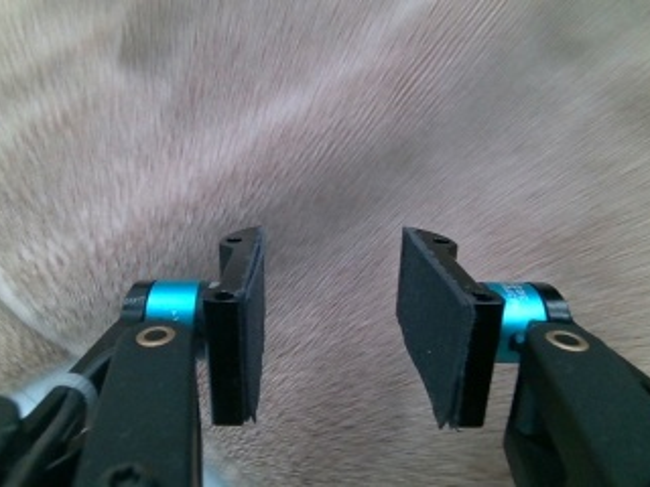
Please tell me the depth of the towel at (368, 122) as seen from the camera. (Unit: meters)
0.166 m.
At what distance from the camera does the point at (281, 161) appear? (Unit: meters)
The point at (281, 161) sits about 0.157 m away.
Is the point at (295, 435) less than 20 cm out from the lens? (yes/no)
Yes.
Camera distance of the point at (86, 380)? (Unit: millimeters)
Close to 64 mm.
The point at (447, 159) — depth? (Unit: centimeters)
Somewhere near 16.1 cm.
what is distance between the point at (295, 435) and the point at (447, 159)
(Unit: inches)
Close to 4.2 in.
